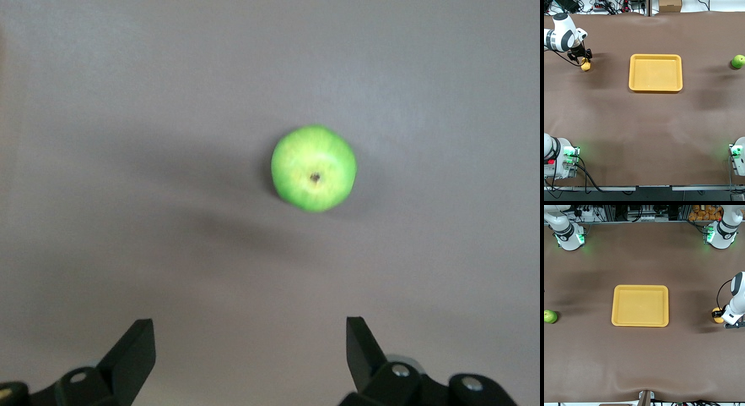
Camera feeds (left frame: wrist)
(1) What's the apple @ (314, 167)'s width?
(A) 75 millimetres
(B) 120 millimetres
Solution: A
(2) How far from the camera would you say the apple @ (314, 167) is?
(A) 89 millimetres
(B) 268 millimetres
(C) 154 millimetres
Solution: B
